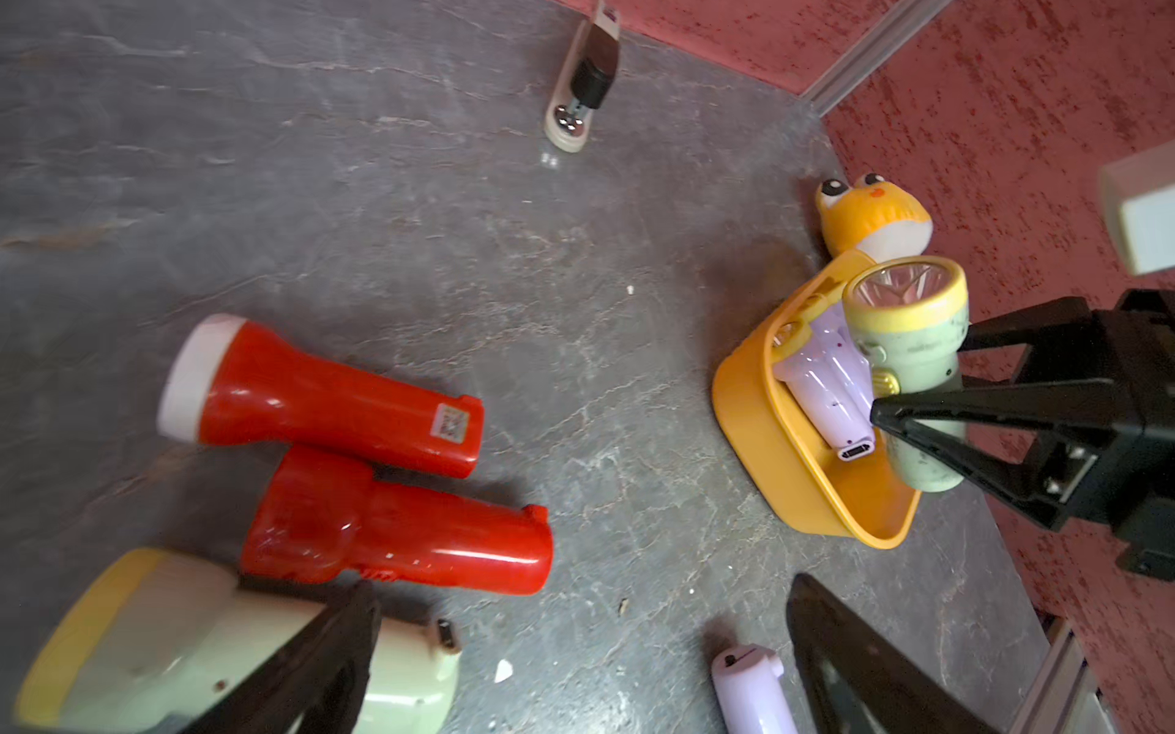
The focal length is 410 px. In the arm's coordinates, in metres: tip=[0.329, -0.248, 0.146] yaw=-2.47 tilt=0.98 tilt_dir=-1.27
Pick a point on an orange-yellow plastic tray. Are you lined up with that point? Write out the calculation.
Orange-yellow plastic tray: pixel (826, 495)
Going straight down, the gripper lands at: (470, 578)
Error right in the image ≈ 0.213 m
Error up in the image ≈ 0.041 m
Image right, in the arm's axes = (cos(yaw), sin(yaw)) = (cos(-2.47), sin(-2.47)) = (-0.783, -0.622)
Image up, in the arm's axes = (-sin(yaw), cos(yaw)) = (0.622, -0.783)
Move = error right × image right + error up × image up = 0.213 × (-0.783, -0.622) + 0.041 × (0.622, -0.783) = (-0.141, -0.165) m
Goal = tip + move = (0.329, -0.248) + (-0.141, -0.165) = (0.188, -0.413) m
Distance to move = √((-0.141)² + (-0.165)²) = 0.217 m
Lined up (within 0.02 m)? 0.217 ≥ 0.02, so no
